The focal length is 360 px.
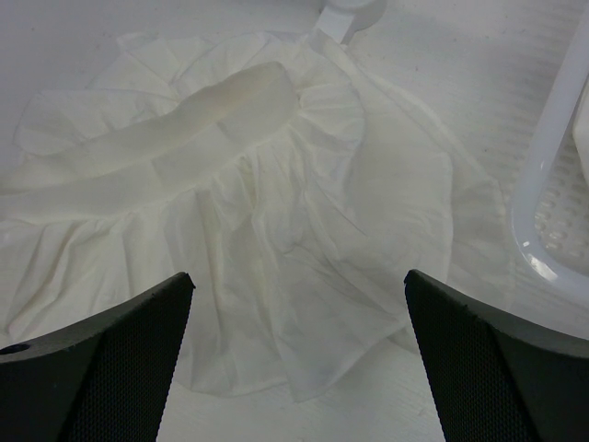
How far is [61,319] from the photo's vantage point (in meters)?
0.27

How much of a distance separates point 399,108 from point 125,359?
11.24 inches

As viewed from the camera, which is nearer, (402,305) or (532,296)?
(402,305)

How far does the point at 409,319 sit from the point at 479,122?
175mm

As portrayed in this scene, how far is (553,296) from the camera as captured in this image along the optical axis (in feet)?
0.89

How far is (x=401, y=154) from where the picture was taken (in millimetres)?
304

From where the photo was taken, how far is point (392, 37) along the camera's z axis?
0.32 meters

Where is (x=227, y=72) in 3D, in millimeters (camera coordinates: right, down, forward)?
(-59, -123, 286)

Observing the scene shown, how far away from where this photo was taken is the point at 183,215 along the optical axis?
0.851ft

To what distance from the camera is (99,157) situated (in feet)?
0.89

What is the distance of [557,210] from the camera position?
277mm

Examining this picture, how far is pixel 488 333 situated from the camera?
8.4 cm

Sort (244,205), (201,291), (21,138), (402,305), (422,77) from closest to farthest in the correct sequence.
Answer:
(402,305) < (244,205) < (201,291) < (422,77) < (21,138)

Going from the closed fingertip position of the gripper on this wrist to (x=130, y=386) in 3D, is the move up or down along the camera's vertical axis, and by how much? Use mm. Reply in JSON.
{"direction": "down", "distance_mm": 24}

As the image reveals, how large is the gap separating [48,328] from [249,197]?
0.598ft

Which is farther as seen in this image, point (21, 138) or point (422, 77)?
point (21, 138)

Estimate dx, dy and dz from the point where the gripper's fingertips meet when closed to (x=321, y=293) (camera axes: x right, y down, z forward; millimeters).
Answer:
(14, 26, 88)

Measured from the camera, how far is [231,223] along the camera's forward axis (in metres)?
0.26

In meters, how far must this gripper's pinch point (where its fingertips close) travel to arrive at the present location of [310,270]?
0.08

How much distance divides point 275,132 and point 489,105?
0.599ft

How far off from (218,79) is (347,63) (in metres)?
0.11

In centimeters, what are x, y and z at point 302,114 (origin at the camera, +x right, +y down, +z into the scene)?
(0.0, -7.8, 25.1)

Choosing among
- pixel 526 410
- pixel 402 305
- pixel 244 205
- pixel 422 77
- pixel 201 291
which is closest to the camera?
pixel 526 410

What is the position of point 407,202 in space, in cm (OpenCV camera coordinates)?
(8.6, -2.0, 29.5)

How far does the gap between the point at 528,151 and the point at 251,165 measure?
17.2 cm

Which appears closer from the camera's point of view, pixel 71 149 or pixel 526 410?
pixel 526 410

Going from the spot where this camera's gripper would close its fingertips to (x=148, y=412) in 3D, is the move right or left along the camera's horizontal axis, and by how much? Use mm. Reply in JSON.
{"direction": "left", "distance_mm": 44}
